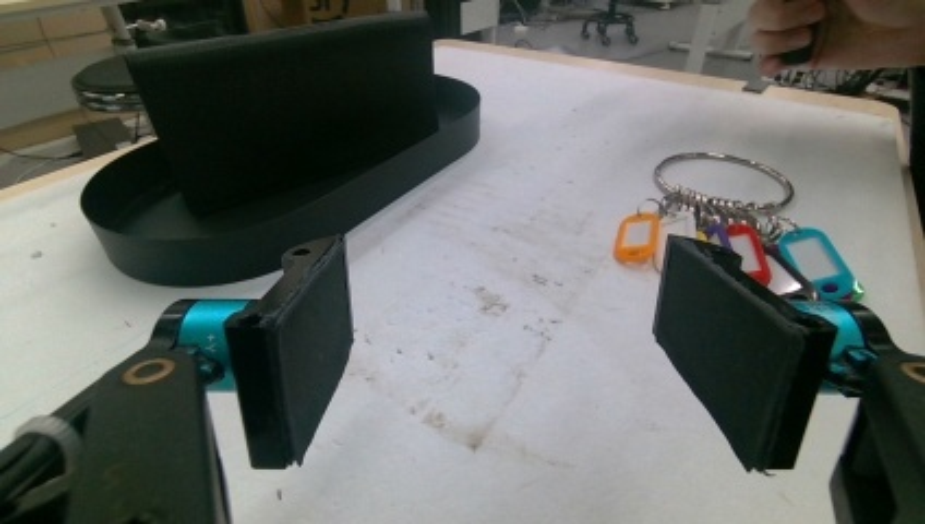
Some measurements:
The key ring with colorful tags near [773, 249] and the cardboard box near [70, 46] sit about 215.7 cm from each other.
